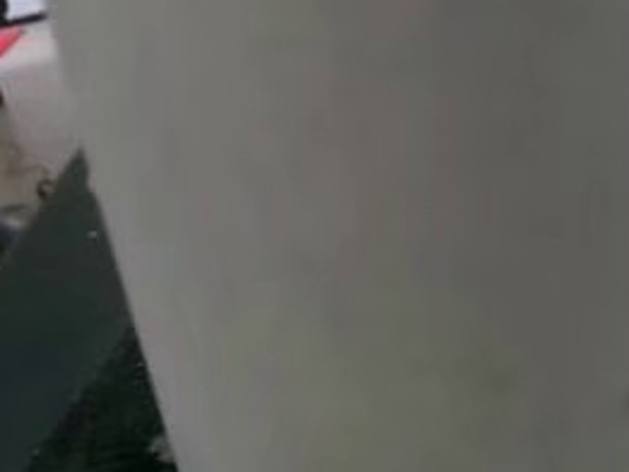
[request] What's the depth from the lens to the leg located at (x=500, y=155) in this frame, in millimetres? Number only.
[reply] 51
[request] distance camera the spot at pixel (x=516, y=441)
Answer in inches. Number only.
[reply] 2.2
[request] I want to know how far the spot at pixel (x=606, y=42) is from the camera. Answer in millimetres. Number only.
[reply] 48
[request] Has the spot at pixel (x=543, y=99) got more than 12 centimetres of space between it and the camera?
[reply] no
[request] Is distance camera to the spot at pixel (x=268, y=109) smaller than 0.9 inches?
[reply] no
